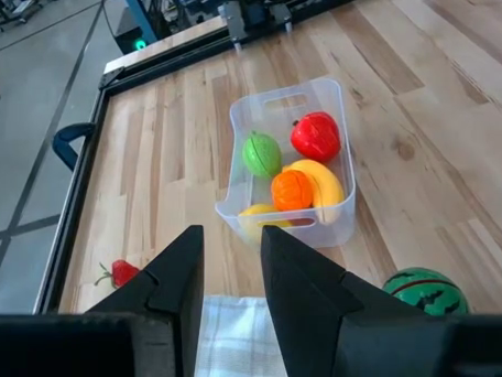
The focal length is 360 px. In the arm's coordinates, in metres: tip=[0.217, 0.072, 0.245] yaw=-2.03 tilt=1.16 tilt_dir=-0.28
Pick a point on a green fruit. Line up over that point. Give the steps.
Green fruit: pixel (417, 284)
Going straight down, the gripper lands: below the picture
Gap right in the picture ≈ 0.079 m
Gap up in the picture ≈ 0.070 m
Picture right, in the arm's axes = (cos(yaw), sin(yaw)) = (cos(-2.03), sin(-2.03)) = (-0.443, -0.896)
Picture up, in the arm's axes = (-sin(yaw), cos(yaw)) = (0.896, -0.443)
Move = gap right * picture right + gap up * picture up = 0.079 * (-0.443, -0.896) + 0.070 * (0.896, -0.443) = (0.028, -0.102) m
New position = tip + move = (0.217, 0.072) + (0.028, -0.102) = (0.245, -0.030) m
Distance to move = sqrt(0.028^2 + (-0.102)^2) = 0.106 m
Lined up already (within 0.02 m)? 0.106 >= 0.02, so no
